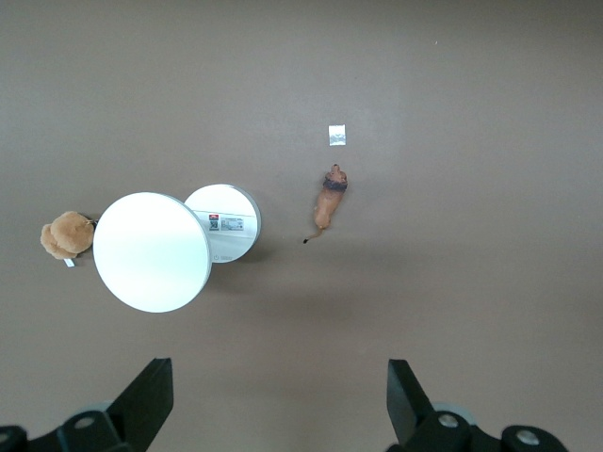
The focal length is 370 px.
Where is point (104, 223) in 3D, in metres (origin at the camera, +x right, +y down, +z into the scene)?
(-0.190, -0.006, 0.344)

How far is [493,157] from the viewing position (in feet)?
1.80

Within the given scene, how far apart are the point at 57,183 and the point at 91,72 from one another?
0.18m

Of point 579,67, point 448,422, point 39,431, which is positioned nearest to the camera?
point 448,422

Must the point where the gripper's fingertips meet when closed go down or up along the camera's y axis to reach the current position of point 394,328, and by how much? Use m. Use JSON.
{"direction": "down", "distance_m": 0.097}

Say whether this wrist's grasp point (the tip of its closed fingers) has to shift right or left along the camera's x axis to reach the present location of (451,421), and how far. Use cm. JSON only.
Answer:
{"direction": "right", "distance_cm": 5.2}

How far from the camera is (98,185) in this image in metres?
0.57

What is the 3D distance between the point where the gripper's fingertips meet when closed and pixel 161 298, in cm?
22.6

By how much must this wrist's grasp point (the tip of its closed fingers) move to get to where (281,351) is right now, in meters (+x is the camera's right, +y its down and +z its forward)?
(-0.028, 0.140, 0.441)

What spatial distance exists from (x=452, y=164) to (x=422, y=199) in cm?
6.9

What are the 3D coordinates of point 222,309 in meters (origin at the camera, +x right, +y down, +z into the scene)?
(-0.134, 0.130, 0.597)

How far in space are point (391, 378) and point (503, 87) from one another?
542 millimetres

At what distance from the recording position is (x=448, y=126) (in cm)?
54.5

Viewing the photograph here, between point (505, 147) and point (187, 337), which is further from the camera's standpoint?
point (187, 337)

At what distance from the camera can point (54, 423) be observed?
0.64m

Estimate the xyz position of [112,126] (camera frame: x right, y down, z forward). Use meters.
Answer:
(-0.295, -0.159, 0.558)

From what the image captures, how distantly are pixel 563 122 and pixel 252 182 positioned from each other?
475mm

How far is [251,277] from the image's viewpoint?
0.59 m

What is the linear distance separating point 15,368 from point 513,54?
3.106 feet

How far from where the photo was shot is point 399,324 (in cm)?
59.2

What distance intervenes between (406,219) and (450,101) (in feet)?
0.61

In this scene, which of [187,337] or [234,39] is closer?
[234,39]

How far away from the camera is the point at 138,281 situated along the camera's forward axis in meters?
0.35

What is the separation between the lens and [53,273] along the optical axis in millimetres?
596

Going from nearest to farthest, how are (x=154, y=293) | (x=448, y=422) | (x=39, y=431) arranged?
(x=448, y=422) → (x=154, y=293) → (x=39, y=431)

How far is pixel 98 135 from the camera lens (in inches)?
22.07

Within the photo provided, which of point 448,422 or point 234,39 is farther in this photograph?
point 234,39
